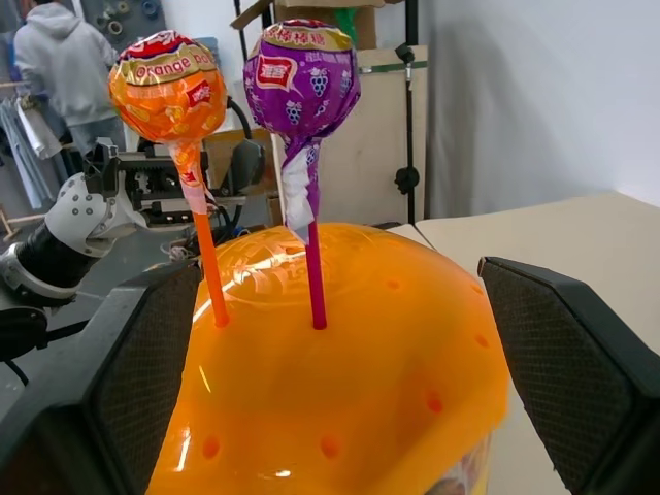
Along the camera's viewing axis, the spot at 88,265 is 34.5 cm out.
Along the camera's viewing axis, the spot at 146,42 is 13.1 cm out.
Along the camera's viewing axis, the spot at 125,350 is 6.3 cm out.
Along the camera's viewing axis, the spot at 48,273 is 33.0 cm out.
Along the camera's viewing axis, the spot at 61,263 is 32.9 cm out.
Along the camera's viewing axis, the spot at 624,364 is 6.1 cm out.
